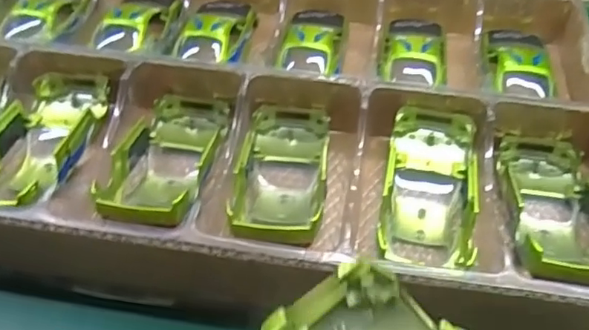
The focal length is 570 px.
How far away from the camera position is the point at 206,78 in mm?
405

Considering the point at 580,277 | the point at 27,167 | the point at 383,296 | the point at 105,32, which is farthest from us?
the point at 105,32

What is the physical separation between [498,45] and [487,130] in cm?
12.2

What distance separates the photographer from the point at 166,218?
1.001 ft

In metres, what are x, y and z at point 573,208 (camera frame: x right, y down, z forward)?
(0.175, 0.027, 0.354)

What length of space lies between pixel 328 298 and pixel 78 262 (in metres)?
0.16

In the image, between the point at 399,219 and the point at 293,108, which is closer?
the point at 399,219

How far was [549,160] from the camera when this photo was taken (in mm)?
382

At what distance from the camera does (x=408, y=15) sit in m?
0.49

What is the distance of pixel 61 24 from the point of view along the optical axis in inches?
18.24

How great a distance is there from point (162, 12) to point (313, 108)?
0.18 m

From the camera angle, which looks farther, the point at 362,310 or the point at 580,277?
the point at 580,277

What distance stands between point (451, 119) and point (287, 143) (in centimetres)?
11.3

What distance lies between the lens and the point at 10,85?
1.294 ft

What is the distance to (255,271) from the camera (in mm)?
287

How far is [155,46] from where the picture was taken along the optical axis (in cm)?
45.7

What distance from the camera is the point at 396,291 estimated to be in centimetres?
20.3

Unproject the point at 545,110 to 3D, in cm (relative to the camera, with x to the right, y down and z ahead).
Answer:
(16.5, -3.6, 37.2)

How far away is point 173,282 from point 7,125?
0.16 m

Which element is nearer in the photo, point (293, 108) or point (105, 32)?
point (293, 108)

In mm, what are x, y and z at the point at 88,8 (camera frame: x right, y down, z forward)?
(-174, -132, 487)

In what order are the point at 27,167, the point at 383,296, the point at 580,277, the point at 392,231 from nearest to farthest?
1. the point at 383,296
2. the point at 580,277
3. the point at 392,231
4. the point at 27,167

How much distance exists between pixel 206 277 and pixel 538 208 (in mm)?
211
